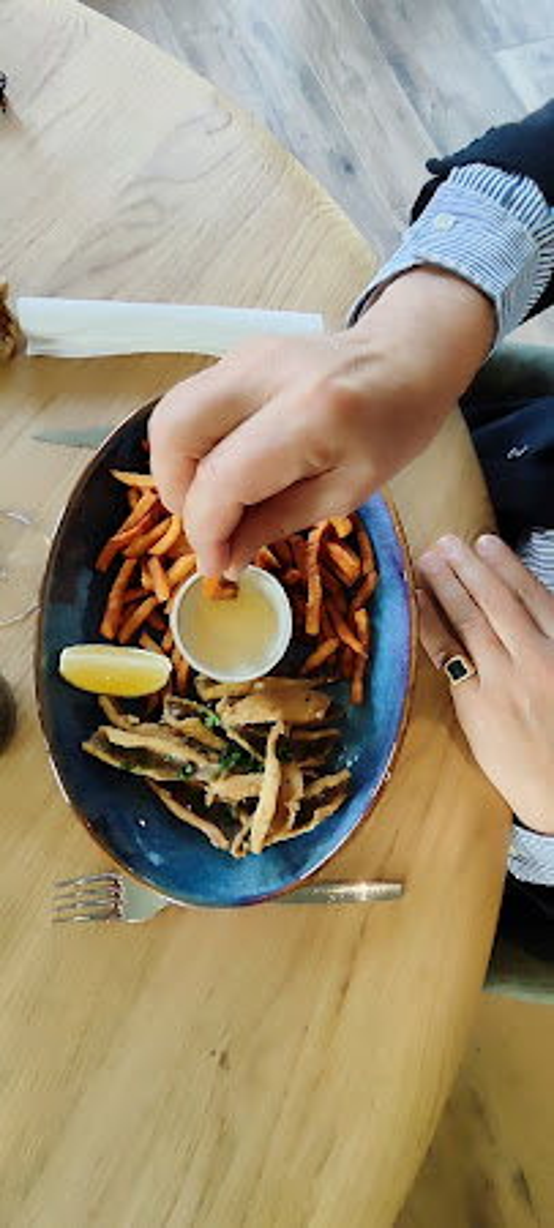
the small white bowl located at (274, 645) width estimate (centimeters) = 6.7
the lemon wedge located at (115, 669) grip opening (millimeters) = 27
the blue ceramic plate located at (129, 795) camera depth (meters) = 0.746
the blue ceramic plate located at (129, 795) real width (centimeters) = 22.7
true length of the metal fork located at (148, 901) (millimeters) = 185
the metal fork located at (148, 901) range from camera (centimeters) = 71.8
